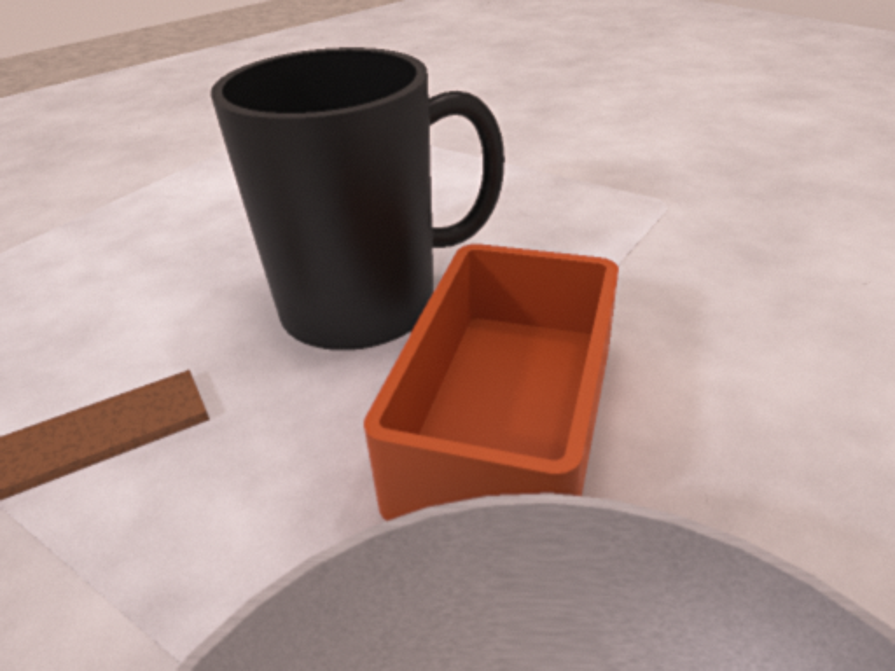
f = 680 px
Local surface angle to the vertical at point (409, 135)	2 degrees
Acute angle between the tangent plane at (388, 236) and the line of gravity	2 degrees
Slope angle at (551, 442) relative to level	0 degrees
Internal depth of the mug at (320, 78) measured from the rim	3.9 inches
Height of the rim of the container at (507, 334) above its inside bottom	1.4 inches
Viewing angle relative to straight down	52 degrees
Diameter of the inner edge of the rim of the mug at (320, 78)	2.9 inches
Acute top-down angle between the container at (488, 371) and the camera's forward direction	19 degrees
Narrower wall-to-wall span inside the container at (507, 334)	2.2 inches
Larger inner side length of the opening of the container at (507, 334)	4.1 inches
